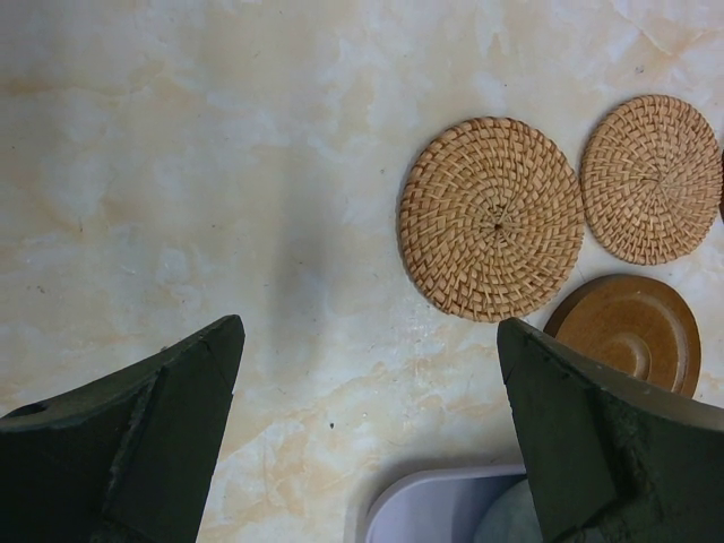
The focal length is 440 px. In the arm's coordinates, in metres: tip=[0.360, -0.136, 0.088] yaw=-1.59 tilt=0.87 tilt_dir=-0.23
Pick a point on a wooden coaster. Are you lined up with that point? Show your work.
Wooden coaster: pixel (629, 322)
Spot straight below the gripper: (337, 307)
Error right in the image: about 0.170 m
Error up in the image: about -0.013 m
Image right, in the arm's axes = (cos(yaw), sin(yaw)) = (cos(-1.59), sin(-1.59)) = (-0.019, -1.000)
Image up, in the arm's axes = (-sin(yaw), cos(yaw)) = (1.000, -0.019)
Move = error right * image right + error up * image up = 0.170 * (-0.019, -1.000) + (-0.013) * (1.000, -0.019) = (-0.016, -0.170) m
New position = tip + move = (0.360, -0.136) + (-0.016, -0.170) = (0.344, -0.306) m
Length of the move = sqrt((-0.016)^2 + (-0.170)^2) = 0.171 m
Lined up (within 0.02 m)? 0.171 >= 0.02, so no
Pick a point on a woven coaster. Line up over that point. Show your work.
Woven coaster: pixel (491, 208)
Spot straight below the gripper: (337, 307)
Error right in the image: about 0.080 m
Error up in the image: about 0.051 m
Image right, in the arm's axes = (cos(yaw), sin(yaw)) = (cos(-1.59), sin(-1.59)) = (-0.019, -1.000)
Image up, in the arm's axes = (-sin(yaw), cos(yaw)) = (1.000, -0.019)
Move = error right * image right + error up * image up = 0.080 * (-0.019, -1.000) + 0.051 * (1.000, -0.019) = (0.049, -0.081) m
New position = tip + move = (0.360, -0.136) + (0.049, -0.081) = (0.409, -0.217) m
Length of the move = sqrt(0.049^2 + (-0.081)^2) = 0.095 m
Lined up already (within 0.02 m)? 0.095 >= 0.02, so no
